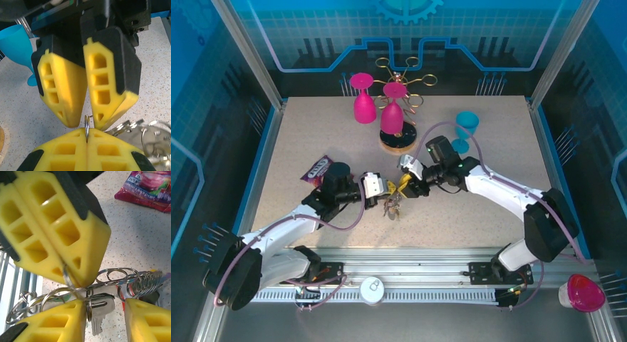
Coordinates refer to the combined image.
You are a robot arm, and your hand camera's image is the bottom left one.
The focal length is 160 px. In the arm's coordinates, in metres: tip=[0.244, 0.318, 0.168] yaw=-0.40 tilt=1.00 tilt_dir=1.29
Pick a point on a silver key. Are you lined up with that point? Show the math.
Silver key: at (103, 312)
Spot straight below the gripper: (108, 309)
Offset right in the image: about -0.004 m
Offset up in the image: about -0.002 m
Image right, in the arm's axes = (cos(yaw), sin(yaw)) = (cos(-0.40), sin(-0.40)) = (0.921, -0.389)
Image up, in the arm's axes = (-sin(yaw), cos(yaw)) = (0.389, 0.921)
Move = offset right * image right + offset up * image up = -0.004 * (0.921, -0.389) + (-0.002) * (0.389, 0.921) = (-0.004, 0.000) m
Target = tip + move = (0.244, 0.318) + (-0.004, 0.000) = (0.240, 0.318) m
Length of the move = sqrt((-0.004)^2 + 0.000^2) = 0.004 m
Lined up (within 0.02 m)? 0.004 < 0.02, so yes
